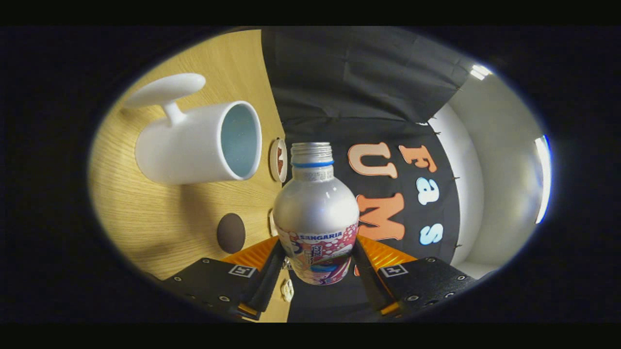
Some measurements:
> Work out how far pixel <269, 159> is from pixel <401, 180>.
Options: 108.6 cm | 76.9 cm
76.9 cm
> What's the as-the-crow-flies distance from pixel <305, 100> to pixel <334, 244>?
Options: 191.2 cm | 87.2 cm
87.2 cm
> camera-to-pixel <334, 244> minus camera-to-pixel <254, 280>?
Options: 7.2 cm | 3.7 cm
3.7 cm
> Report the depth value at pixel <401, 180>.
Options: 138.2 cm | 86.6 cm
86.6 cm
